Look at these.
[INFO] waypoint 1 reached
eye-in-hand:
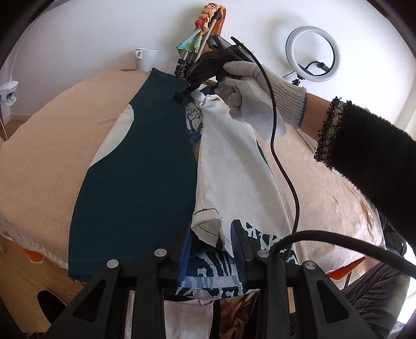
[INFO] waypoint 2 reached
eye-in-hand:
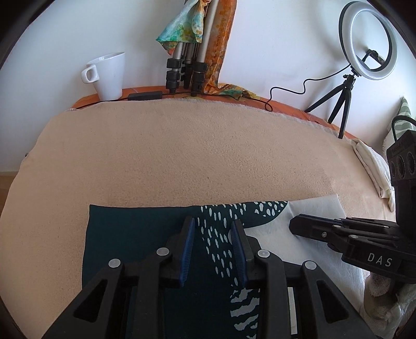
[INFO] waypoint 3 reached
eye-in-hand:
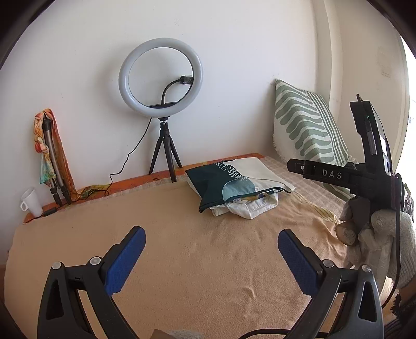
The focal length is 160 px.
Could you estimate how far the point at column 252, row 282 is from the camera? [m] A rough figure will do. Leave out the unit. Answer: 0.24
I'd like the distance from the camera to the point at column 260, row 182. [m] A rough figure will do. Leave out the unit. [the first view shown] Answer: 0.20
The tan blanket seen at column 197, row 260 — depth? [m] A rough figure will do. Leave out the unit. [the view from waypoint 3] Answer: 0.28
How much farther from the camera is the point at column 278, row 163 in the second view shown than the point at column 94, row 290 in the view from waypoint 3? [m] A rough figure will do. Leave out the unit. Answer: 0.14
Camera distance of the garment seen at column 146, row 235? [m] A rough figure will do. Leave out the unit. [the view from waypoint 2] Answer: 0.11
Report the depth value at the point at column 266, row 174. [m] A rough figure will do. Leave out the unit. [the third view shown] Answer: 0.47
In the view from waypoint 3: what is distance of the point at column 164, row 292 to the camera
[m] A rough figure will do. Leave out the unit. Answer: 0.22
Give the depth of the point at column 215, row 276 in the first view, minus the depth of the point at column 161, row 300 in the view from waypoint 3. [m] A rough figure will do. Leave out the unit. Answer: -0.09
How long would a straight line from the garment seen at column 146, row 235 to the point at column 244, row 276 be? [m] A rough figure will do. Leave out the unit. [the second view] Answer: 0.08
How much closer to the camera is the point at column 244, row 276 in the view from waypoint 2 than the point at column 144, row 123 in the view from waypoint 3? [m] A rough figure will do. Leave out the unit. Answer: 0.41
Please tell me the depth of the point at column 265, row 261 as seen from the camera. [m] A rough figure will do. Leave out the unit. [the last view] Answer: 0.27
